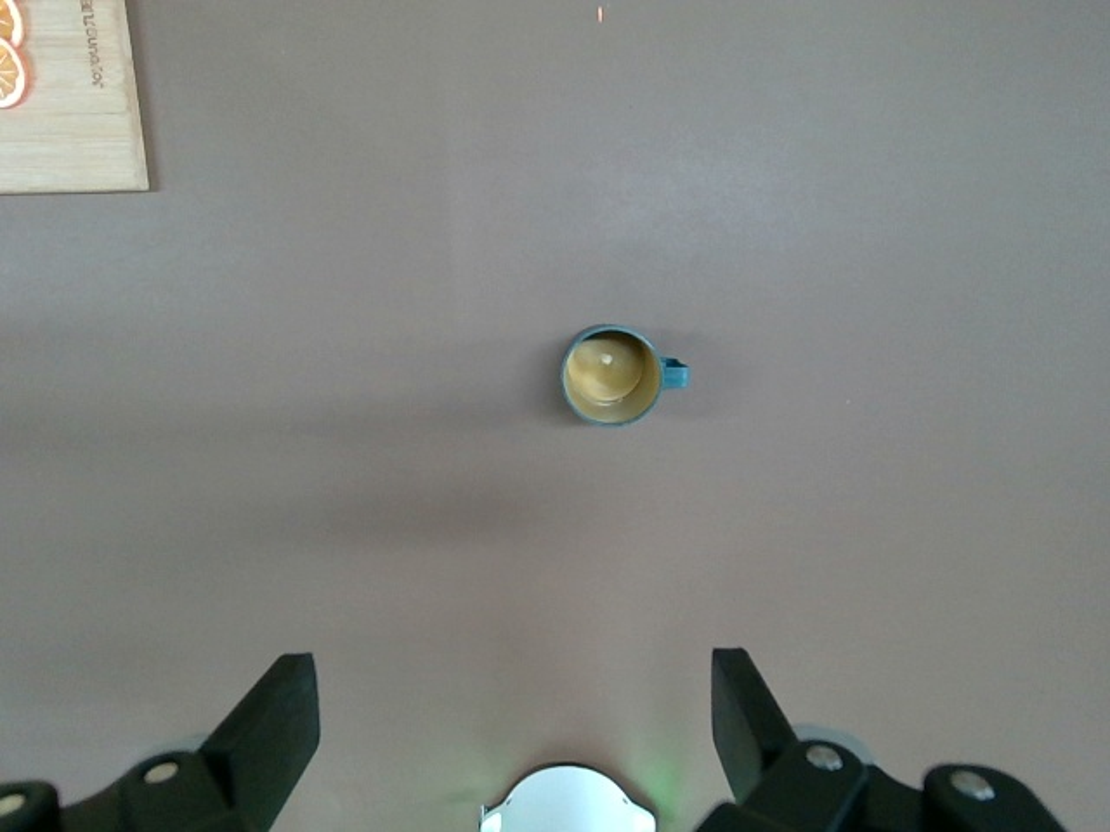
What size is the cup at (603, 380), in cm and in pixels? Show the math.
True size ≈ 9.4 cm
Opposite edges: (569, 405), (652, 346)
Size in the image = √((652 - 569)² + (405 - 346)²) = 102 px
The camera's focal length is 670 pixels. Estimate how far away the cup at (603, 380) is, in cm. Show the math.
Depth = focal length · true size / size in the image = 670 · 9.4 / 102 = 61.7 cm
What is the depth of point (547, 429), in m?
0.659
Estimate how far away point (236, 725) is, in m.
0.119
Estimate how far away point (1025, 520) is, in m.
0.660
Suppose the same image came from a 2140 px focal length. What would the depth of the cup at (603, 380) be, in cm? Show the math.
Depth = focal length · true size / size in the image = 2140 · 9.4 / 102 = 197.2 cm
